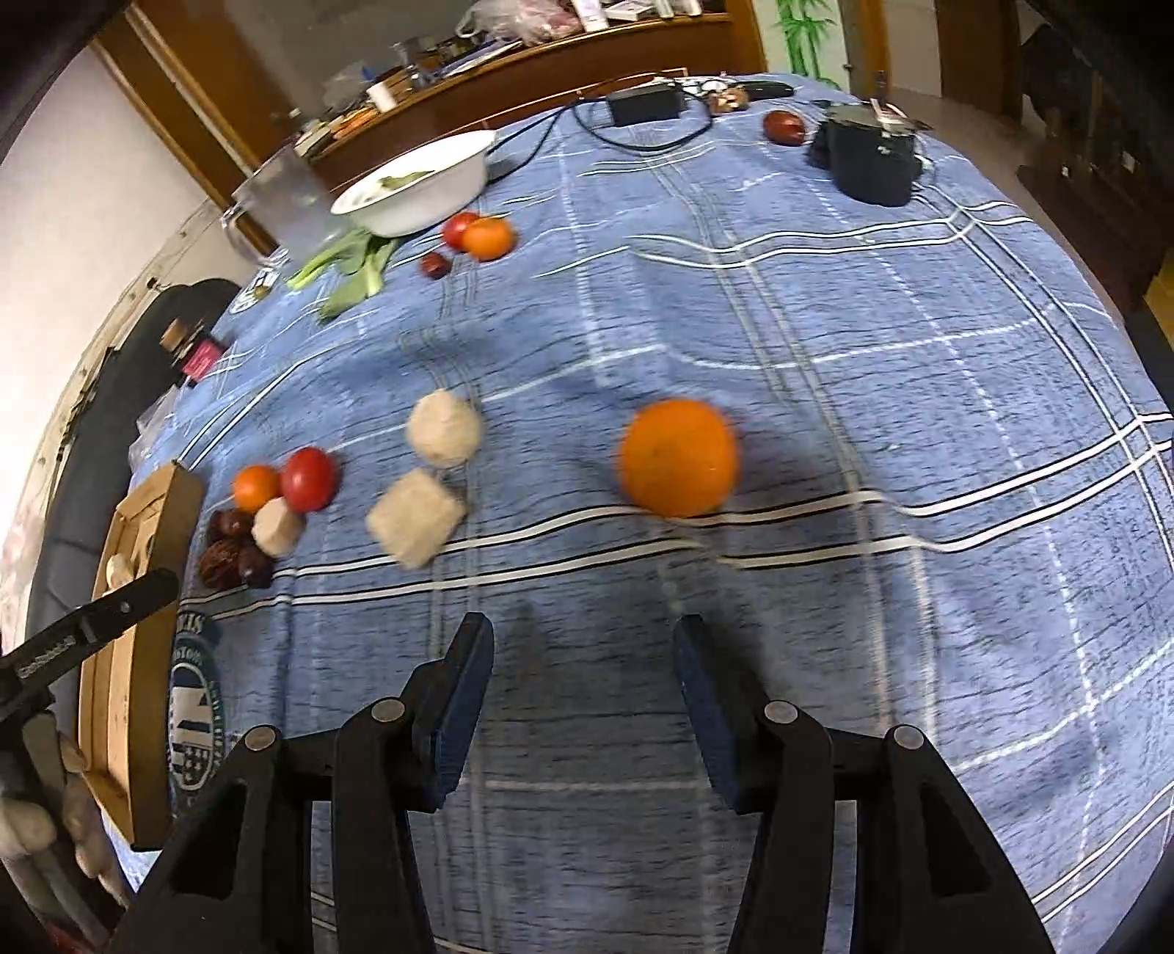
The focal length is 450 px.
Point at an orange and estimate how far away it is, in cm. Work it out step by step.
Position in the image: (679, 448)
Edges: (618, 457), (737, 457)
Size in pixels = 737 − 618 = 119 px
True size ≈ 3.5 cm
Distance = focal length × true size ÷ size in pixels = 450 × 3.5 ÷ 119 = 13.2 cm
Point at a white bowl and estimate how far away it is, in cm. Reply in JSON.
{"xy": [381, 216], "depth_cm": 27.5}
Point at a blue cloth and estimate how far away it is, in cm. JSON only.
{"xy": [939, 544], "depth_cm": 10.5}
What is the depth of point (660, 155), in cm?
26.1
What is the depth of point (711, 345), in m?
0.161
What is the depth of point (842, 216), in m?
0.181
